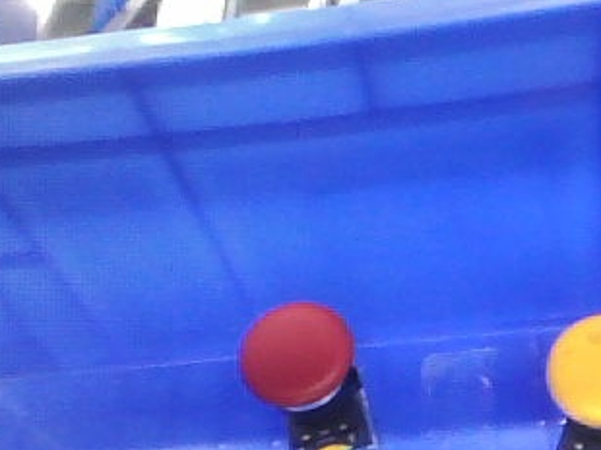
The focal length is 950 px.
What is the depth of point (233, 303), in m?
0.376
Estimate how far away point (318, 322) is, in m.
0.318
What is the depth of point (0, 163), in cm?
31.2
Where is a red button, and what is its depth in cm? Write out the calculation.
Pixel: (297, 348)
Endpoints: (241, 355), (351, 355)
Size in the image = 351 - 241 = 110 px
Physical size ≈ 3.7 cm
Depth = focal length * physical size / size in the image = 950 * 3.7 / 110 = 32.0 cm
